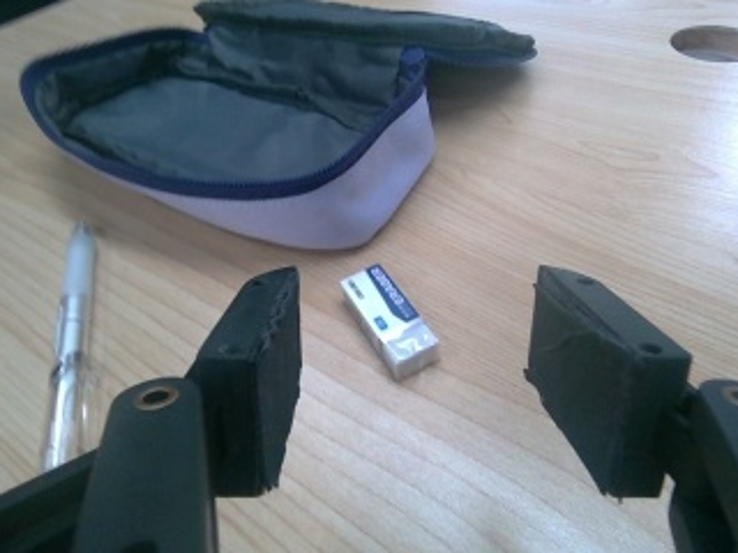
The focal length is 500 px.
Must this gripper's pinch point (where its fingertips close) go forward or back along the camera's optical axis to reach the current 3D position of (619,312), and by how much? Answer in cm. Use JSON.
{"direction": "back", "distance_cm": 3.1}

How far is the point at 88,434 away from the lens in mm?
170

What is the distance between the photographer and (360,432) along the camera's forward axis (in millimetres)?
160

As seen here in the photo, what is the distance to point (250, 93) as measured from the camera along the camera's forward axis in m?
0.303

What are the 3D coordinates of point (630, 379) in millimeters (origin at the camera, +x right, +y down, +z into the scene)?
(37, 15, 70)

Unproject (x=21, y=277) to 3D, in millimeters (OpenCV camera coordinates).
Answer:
(-158, 1, 228)

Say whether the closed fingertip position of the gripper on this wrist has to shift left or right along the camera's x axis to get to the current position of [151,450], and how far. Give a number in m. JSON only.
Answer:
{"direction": "left", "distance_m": 0.035}

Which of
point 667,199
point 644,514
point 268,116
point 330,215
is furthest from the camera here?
point 268,116

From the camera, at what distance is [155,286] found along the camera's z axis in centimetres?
21.4

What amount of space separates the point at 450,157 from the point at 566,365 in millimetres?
180

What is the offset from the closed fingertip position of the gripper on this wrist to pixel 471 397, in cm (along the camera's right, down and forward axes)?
(2.3, 3.1, 5.1)

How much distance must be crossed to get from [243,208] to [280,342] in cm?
12.0

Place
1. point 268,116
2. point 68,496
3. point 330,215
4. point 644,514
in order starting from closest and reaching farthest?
point 68,496 → point 644,514 → point 330,215 → point 268,116

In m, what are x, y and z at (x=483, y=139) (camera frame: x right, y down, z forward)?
(0.059, -0.071, 0.258)

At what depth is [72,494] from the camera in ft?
0.202

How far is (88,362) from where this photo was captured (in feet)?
0.620

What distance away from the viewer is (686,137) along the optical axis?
24.2cm

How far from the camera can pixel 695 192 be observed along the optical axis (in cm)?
21.5

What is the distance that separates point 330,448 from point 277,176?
0.446ft

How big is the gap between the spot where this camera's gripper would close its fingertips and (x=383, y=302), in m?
0.068

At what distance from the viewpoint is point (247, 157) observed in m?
0.256

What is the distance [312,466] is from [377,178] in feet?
0.370

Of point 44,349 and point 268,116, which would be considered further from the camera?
point 268,116

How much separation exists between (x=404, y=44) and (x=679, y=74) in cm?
16.2

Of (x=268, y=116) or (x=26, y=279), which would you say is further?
(x=268, y=116)

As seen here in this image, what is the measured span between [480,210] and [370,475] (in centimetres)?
12.5

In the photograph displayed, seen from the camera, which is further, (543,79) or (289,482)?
(543,79)
